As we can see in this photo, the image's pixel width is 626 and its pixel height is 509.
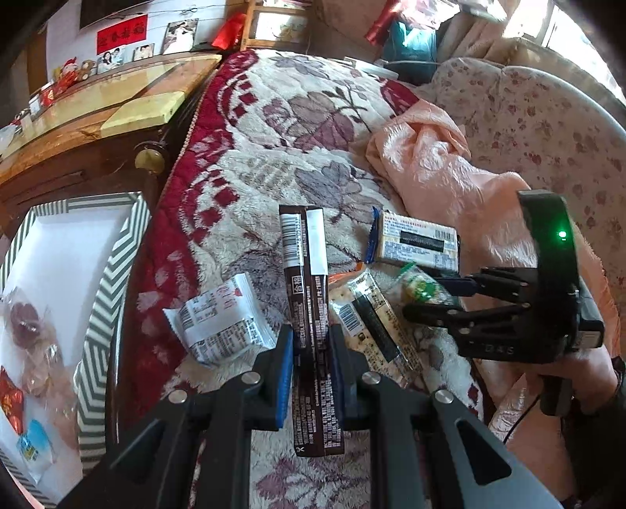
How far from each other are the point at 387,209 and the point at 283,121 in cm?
24.1

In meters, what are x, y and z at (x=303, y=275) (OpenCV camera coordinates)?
(-0.003, 0.003, 0.123)

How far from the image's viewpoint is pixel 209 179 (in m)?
0.28

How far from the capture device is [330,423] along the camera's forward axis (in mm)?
103

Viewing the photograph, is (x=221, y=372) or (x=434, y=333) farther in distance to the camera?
(x=434, y=333)

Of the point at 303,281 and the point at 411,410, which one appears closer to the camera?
the point at 411,410

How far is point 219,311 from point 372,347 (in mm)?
119

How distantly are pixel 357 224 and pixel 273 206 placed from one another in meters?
0.10

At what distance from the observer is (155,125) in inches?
13.76

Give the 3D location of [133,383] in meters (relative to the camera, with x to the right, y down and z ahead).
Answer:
(-0.151, 0.098, 0.147)

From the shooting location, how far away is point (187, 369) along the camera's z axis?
0.534 ft

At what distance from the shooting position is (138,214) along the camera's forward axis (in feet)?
0.59

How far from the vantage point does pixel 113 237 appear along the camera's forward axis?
0.614ft

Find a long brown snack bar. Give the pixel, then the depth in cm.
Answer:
(309, 313), 11.7 cm

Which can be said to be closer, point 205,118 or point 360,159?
point 205,118

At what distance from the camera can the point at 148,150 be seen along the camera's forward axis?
1.294ft

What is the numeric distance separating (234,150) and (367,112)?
0.895 feet

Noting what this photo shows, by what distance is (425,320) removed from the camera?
17.8cm
